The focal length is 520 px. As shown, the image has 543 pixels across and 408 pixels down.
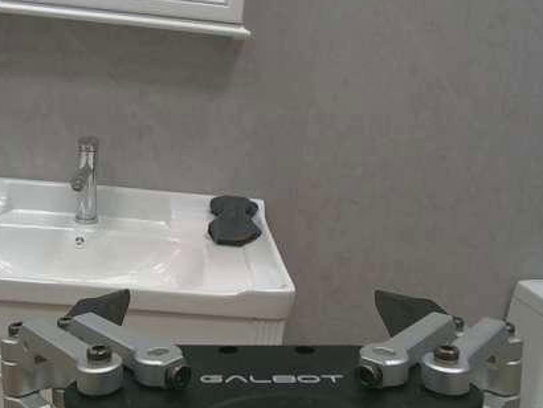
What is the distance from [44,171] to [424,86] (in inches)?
32.99

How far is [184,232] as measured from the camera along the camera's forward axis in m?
1.07

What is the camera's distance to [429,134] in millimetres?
1136

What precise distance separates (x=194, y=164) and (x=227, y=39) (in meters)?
0.28

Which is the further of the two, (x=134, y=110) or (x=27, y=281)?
(x=134, y=110)

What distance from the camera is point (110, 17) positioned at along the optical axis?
0.93 m

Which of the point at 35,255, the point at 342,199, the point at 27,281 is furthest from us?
the point at 342,199

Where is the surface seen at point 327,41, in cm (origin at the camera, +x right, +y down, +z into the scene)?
(11.5, -33.7, 107.1)

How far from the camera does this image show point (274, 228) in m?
1.17

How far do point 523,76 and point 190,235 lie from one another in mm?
775

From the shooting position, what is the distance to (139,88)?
3.512 feet

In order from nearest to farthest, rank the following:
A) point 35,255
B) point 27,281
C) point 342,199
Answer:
point 27,281, point 35,255, point 342,199

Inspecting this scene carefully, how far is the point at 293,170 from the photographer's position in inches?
44.82

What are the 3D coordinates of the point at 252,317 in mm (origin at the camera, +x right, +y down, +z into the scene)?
(-30, 165, 767)

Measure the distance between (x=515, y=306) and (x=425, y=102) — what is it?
0.51m

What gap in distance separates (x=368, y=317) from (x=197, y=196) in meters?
0.48

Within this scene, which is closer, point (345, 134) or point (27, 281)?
point (27, 281)

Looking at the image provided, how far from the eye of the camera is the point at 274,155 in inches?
44.47

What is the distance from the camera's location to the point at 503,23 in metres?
1.09

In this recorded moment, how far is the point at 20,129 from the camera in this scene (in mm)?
1066

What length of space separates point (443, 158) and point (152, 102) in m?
0.64

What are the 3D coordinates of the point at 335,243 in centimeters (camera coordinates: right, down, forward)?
(14.1, 8.6, 118.3)

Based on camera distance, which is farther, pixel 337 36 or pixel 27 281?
pixel 337 36
